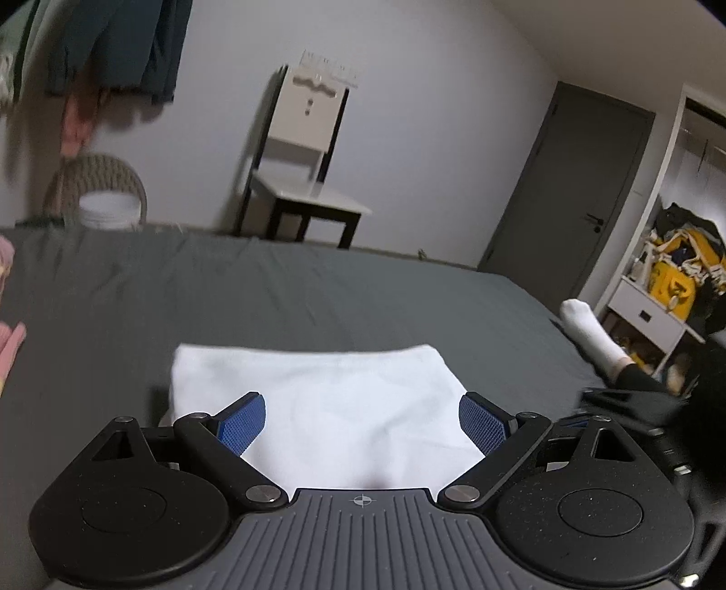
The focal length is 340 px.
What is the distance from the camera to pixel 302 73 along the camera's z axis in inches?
48.95

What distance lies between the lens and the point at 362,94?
58.58 inches

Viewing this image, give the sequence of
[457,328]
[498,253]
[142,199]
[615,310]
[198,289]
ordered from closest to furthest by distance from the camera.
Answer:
[198,289] < [457,328] < [142,199] < [615,310] < [498,253]

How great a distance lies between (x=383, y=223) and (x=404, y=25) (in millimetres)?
1234

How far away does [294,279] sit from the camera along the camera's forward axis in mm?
405

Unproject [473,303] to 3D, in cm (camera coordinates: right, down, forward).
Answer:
(20.3, -2.3, 59.8)

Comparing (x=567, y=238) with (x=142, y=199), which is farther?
(x=567, y=238)

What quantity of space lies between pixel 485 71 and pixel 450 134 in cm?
55.8

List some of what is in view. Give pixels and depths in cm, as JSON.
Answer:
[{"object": "folded white garment", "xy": [318, 400], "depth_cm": 19.9}, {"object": "dark grey bed sheet", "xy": [318, 295], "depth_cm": 39.0}, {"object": "chair", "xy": [304, 173], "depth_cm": 158.0}]

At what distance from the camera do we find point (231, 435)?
0.110 metres

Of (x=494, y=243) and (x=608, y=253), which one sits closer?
(x=608, y=253)

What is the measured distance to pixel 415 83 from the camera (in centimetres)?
157.9

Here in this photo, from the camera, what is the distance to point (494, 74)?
1.757 metres

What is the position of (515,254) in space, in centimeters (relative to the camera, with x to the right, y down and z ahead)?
(127.5, -51.4, 260.5)

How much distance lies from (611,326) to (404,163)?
5.269 ft

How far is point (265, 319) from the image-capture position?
0.308m

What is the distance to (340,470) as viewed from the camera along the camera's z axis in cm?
16.3

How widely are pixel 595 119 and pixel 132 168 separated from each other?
313.3 centimetres
